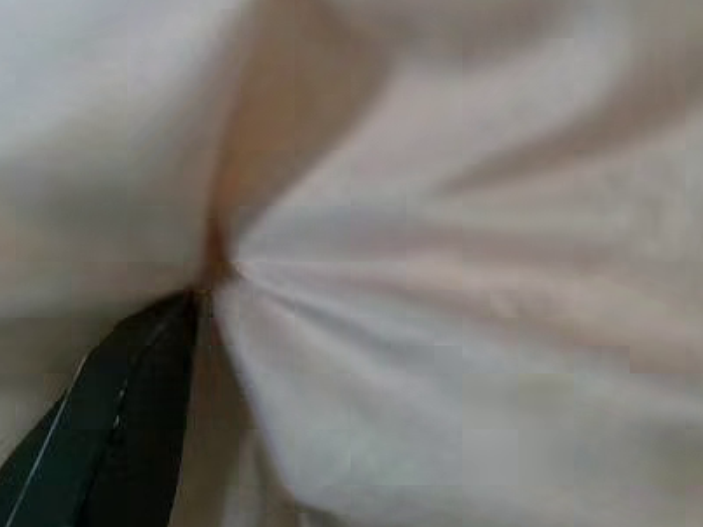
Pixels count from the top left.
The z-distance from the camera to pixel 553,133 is 78 millimetres.
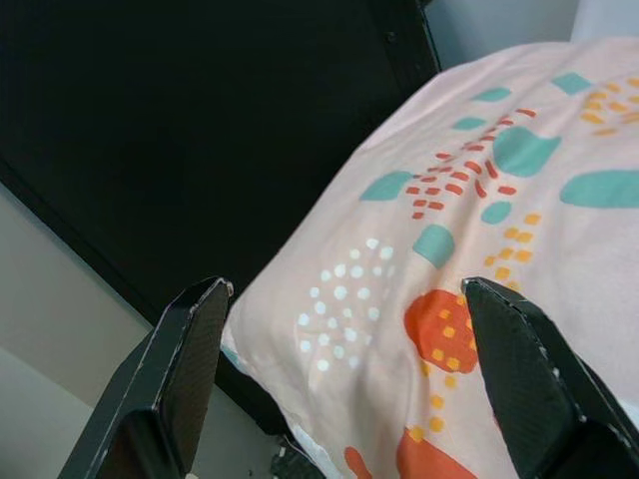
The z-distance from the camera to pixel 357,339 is 193 millimetres.
